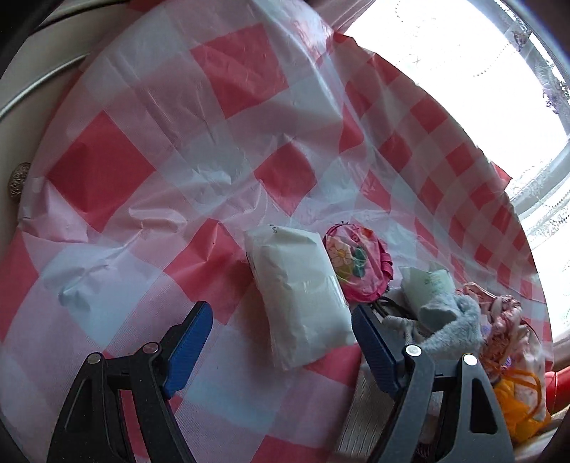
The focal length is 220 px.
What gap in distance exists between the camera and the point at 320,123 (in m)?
0.18

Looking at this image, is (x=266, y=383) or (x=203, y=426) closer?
(x=203, y=426)

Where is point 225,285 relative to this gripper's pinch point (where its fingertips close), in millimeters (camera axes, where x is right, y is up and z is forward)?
(-36, 9, 7)

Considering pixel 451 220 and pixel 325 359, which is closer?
pixel 325 359

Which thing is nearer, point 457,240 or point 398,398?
point 398,398

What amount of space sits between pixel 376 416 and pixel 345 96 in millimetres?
341

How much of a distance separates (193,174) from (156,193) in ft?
0.09

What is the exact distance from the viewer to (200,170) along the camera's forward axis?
0.14 metres

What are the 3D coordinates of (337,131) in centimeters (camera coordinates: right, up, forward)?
(5.8, 11.7, 19.8)

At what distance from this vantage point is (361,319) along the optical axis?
9.9cm

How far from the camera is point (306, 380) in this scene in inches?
5.02

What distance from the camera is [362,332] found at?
3.74 inches

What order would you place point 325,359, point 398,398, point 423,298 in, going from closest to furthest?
point 398,398 → point 325,359 → point 423,298

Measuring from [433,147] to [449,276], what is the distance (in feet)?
0.83

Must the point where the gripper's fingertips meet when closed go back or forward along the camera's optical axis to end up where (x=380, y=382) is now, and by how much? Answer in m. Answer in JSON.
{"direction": "back", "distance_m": 0.061}

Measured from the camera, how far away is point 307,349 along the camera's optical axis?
109mm

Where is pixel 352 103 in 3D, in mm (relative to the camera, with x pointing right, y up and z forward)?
(103, 205, 257)

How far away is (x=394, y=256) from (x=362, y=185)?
10.1 cm

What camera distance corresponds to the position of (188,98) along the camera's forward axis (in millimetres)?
94

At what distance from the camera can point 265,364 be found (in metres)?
0.12

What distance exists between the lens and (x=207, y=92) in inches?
3.87

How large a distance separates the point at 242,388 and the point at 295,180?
0.17m

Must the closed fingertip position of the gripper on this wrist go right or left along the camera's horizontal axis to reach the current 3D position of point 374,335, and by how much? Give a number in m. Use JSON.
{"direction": "right", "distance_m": 0.041}

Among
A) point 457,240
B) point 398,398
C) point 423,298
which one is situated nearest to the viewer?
point 398,398

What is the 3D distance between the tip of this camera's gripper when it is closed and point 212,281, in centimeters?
4.5

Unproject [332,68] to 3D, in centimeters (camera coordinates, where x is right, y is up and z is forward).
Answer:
(6.2, 21.6, 19.7)

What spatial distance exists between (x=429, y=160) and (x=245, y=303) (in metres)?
0.39
